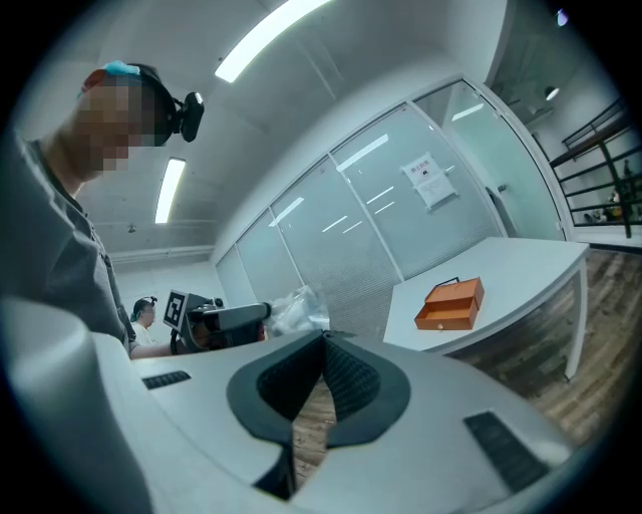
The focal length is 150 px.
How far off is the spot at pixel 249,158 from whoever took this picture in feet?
About 7.2 feet.

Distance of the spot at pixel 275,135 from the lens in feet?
About 6.3 feet.

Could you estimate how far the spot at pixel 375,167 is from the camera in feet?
About 4.5 feet.

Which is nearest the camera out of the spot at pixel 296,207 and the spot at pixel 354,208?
The spot at pixel 354,208.

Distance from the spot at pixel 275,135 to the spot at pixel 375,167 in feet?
About 5.5 feet.

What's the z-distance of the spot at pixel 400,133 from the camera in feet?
About 3.9 feet.

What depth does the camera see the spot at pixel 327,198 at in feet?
About 5.4 feet.

